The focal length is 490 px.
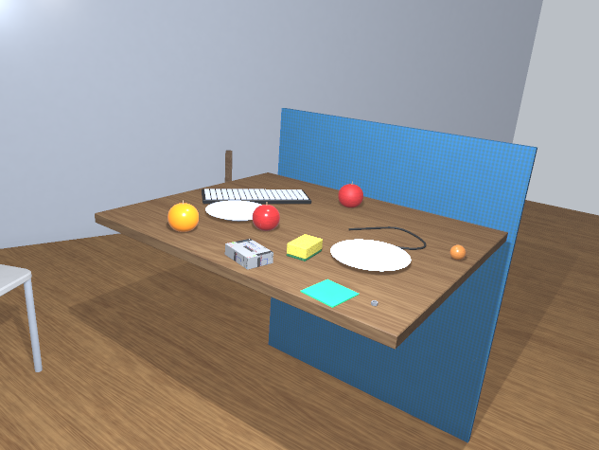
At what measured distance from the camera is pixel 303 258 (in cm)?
120.6

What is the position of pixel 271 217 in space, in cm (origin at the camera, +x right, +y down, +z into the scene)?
(-7.8, -2.1, 134.9)

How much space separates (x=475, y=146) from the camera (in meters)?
1.602

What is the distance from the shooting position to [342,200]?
1.623m

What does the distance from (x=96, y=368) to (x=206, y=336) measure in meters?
0.515

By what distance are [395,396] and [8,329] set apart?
72.27 inches

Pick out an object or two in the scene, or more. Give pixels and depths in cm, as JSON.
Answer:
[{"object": "box", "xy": [249, 253], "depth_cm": 115.5}, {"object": "sponge", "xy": [304, 247], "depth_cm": 119.9}, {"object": "keyboard", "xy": [255, 196], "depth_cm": 164.0}, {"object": "plate", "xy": [232, 210], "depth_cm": 152.4}]

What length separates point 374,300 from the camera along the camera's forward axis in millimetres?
1026

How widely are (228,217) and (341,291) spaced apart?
0.525 m

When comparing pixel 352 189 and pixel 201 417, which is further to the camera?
pixel 201 417

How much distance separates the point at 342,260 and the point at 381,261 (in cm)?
10.6

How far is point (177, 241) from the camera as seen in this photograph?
127.4 cm

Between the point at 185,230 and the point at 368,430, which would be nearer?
the point at 185,230

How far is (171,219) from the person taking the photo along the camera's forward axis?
4.262 ft

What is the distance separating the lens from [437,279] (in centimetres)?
116.0

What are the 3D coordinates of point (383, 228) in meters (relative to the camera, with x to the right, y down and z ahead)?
(0.251, 0.011, 1.473)

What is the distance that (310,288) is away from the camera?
1.068 meters

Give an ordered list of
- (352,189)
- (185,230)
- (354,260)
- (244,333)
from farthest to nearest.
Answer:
1. (244,333)
2. (352,189)
3. (185,230)
4. (354,260)
